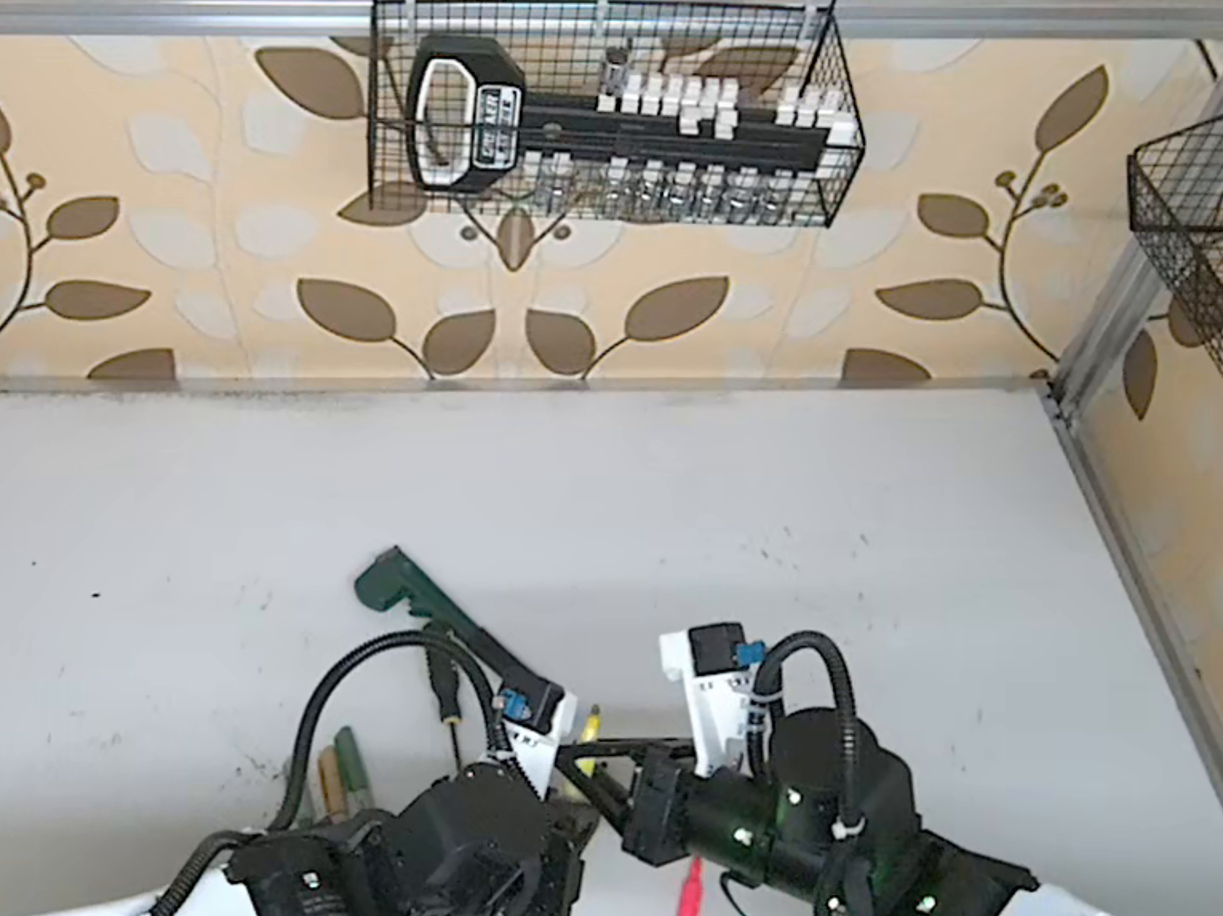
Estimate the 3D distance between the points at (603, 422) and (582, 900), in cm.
65.8
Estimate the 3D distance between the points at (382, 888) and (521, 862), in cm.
7.1
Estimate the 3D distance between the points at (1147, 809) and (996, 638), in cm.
17.8
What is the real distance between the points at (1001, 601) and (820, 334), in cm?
32.3
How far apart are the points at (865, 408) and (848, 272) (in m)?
0.147
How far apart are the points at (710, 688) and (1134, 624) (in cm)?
55.1
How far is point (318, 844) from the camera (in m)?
0.614
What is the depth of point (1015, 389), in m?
1.229
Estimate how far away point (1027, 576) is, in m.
1.083
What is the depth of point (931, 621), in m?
1.040
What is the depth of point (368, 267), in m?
1.151
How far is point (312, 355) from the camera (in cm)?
122.8
